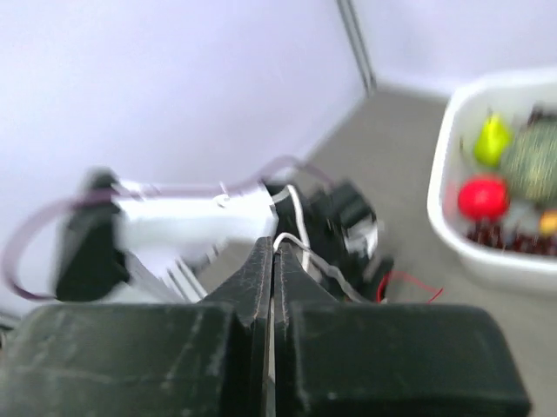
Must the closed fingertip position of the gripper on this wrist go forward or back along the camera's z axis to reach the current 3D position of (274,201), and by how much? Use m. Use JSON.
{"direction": "forward", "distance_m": 0.277}

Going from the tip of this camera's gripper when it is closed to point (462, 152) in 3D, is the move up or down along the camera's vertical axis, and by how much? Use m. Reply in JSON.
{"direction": "up", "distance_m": 0.115}

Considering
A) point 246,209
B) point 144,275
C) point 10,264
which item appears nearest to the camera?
point 246,209

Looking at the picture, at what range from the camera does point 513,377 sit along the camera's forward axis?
0.102 feet

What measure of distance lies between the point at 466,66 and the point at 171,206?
700 mm

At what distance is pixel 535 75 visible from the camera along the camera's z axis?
1.781 ft

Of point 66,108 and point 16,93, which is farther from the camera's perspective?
point 66,108

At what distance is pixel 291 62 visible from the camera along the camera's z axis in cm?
81.5

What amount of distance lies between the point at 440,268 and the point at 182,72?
606mm

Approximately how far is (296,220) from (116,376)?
1.288ft

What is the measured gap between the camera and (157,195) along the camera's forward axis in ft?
1.252

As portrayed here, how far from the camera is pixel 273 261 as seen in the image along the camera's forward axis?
0.388ft

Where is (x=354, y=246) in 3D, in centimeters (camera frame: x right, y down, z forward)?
(11.5, 5.8, 52.3)

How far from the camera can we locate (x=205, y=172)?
80.4 cm

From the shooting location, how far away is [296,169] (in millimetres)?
884

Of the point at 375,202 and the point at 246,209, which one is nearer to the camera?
the point at 246,209

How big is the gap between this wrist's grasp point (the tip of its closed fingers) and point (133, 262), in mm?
311

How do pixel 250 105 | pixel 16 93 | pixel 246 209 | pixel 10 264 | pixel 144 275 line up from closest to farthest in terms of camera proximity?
1. pixel 246 209
2. pixel 144 275
3. pixel 16 93
4. pixel 10 264
5. pixel 250 105

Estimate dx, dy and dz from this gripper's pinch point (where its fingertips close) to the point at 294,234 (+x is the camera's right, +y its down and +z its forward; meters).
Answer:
(0.021, 0.015, 0.280)

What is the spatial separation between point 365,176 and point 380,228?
0.472 ft

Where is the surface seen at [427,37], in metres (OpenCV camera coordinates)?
(0.326, -0.376, 0.744)

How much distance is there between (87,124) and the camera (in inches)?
24.29

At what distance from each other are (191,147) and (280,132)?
0.802 feet

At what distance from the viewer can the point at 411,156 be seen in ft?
2.426

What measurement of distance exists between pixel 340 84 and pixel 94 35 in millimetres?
607

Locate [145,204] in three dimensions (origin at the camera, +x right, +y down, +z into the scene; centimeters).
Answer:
(-14.3, -0.4, 36.2)

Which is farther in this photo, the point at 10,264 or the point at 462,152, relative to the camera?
the point at 10,264
